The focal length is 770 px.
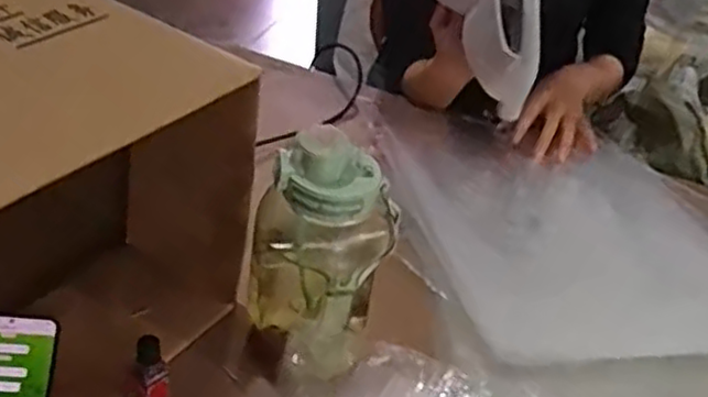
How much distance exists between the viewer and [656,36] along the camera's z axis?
2.35 m

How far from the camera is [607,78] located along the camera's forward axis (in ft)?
3.77

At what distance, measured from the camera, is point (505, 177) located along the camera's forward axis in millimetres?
944

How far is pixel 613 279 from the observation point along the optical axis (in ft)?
2.60

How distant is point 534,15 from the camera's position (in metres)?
0.73

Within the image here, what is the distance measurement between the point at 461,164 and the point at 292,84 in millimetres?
321

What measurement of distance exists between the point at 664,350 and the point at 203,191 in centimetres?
45.7

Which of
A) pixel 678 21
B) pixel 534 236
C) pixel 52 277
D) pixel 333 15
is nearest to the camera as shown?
pixel 52 277

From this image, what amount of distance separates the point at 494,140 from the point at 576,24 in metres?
0.28

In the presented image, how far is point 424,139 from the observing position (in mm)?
988

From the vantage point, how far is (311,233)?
613 millimetres

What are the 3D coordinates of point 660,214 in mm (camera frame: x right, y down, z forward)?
(336, 20, 867)

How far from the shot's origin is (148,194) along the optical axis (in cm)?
68.1

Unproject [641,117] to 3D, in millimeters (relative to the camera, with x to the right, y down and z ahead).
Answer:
(418, -117, 1159)

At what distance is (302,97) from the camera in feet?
3.80

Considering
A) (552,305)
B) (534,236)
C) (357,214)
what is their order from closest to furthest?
(357,214) → (552,305) → (534,236)

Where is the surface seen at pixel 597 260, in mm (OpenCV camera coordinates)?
(253, 66, 814)

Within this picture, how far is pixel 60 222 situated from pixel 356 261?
0.811 ft

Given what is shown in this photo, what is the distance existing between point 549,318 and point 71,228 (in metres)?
0.46

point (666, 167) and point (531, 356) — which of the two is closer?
point (531, 356)

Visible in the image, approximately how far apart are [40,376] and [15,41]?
24.7 centimetres

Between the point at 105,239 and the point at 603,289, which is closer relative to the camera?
the point at 105,239

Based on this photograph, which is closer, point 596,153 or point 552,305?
point 552,305
